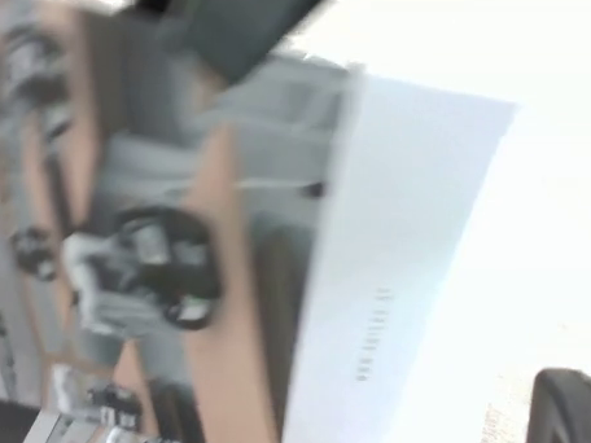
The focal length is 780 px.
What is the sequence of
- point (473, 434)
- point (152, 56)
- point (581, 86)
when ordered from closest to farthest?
point (152, 56)
point (473, 434)
point (581, 86)

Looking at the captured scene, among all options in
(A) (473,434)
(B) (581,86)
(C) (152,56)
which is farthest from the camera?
(B) (581,86)

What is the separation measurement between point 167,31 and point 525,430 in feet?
0.977

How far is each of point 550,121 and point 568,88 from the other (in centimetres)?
3.5

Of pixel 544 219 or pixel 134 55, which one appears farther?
pixel 544 219

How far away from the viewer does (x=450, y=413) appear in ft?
1.328

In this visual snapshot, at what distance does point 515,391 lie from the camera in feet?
1.386

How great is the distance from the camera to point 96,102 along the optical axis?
0.234m

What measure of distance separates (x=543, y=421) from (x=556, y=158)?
434 millimetres

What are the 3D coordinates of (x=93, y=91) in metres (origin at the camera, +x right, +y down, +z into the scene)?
(-0.059, -0.039, 0.231)

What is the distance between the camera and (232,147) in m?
0.235

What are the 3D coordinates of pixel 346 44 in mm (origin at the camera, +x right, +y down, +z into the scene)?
(37, -129, 571)

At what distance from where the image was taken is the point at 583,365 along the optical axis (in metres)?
0.432

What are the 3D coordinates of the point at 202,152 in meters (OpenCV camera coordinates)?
(-0.028, -0.021, 0.239)

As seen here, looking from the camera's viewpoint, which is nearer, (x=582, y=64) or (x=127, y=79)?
(x=127, y=79)

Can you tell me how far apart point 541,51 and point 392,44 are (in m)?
0.106

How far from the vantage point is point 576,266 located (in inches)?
18.43

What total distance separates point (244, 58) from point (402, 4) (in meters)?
0.408

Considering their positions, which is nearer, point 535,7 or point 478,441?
point 478,441

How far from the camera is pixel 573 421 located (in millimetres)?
93

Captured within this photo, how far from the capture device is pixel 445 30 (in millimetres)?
581

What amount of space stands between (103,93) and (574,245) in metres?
0.337

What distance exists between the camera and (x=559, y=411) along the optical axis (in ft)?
0.321
